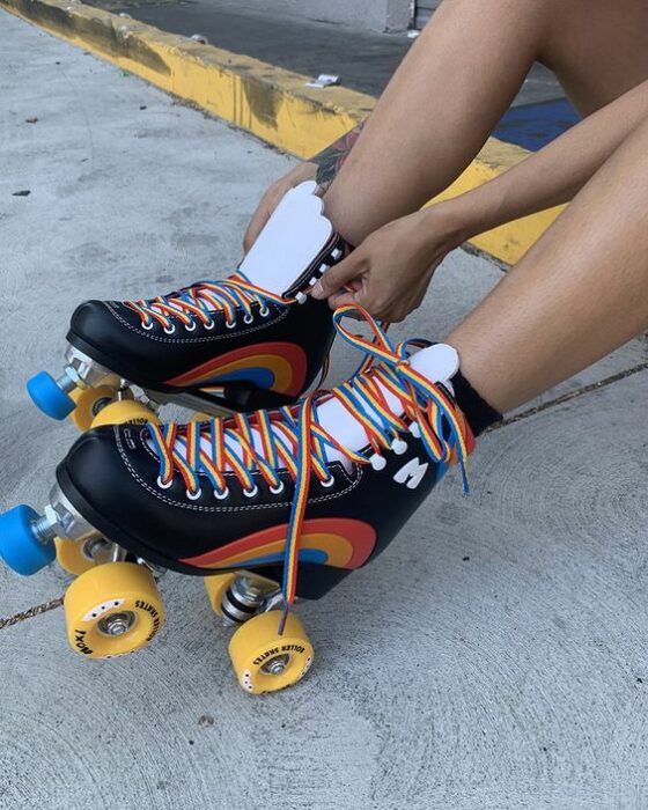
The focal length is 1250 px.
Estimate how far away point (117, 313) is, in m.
0.94
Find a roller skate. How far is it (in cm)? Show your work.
Position in the image: (206, 333)
Edge pixels: (44, 412), (345, 250)
Size in the image = sqrt((345 - 44)**2 + (412 - 250)**2) = 342 px
Physical size ~ 27.2 cm
Distance from the camera = focal length * physical size / size in the image = 1250 * 27.2 / 342 = 99.4 cm
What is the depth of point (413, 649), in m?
0.90
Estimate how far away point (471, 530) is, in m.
1.01
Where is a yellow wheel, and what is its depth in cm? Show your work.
Position in the image: (112, 610)
Edge pixels: (68, 640), (154, 581)
Size in the image = sqrt((154 - 68)**2 + (640 - 581)**2) = 104 px
Physical size ~ 6.7 cm
Distance from the camera = focal length * physical size / size in the image = 1250 * 6.7 / 104 = 80.5 cm
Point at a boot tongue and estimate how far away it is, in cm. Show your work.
Position in the image: (345, 420)
Edge pixels: (185, 457), (458, 365)
Size in the image = sqrt((458 - 185)**2 + (457 - 365)**2) = 288 px
Physical size ~ 19.0 cm
Distance from the camera = focal length * physical size / size in the image = 1250 * 19.0 / 288 = 82.5 cm
